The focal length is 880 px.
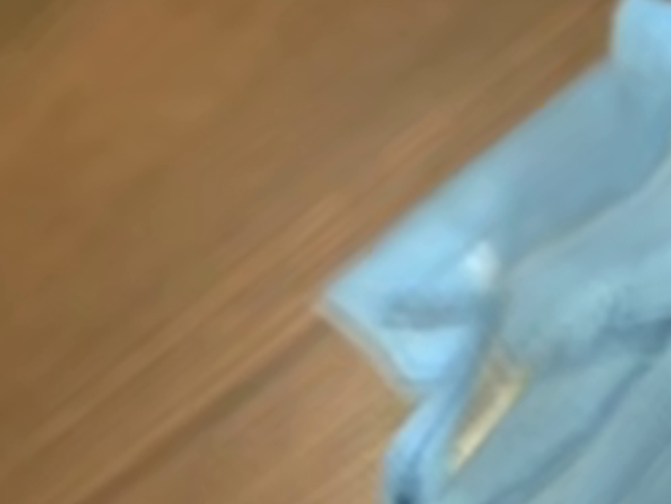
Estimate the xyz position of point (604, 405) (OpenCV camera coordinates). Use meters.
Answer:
(0.081, 0.046, 0.261)

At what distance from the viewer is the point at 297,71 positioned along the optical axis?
1.007 feet

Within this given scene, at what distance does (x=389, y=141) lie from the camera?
0.293 metres

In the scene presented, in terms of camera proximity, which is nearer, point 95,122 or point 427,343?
point 427,343

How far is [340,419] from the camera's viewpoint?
29.1 centimetres

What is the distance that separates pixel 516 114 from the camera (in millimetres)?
279

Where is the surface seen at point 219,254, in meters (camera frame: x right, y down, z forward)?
(-0.041, 0.001, 0.312)

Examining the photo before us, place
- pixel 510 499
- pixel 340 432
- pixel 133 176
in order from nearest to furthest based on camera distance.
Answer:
1. pixel 510 499
2. pixel 340 432
3. pixel 133 176

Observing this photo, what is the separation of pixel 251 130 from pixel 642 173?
133 mm

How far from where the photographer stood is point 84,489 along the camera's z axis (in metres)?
0.324

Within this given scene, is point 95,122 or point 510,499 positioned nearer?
point 510,499

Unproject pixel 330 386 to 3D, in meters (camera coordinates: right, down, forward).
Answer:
(-0.001, 0.045, 0.293)

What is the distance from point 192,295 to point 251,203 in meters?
0.039

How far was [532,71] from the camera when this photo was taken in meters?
0.278

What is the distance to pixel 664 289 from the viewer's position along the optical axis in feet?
0.847

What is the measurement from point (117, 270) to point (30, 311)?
4.1 cm

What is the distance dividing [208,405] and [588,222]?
143 millimetres

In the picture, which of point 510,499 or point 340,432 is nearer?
point 510,499

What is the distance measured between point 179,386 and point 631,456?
154mm

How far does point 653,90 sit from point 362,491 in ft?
0.515

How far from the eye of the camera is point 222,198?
31.3 cm

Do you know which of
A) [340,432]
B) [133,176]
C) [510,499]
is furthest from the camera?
[133,176]

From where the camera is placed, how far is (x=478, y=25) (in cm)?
28.5
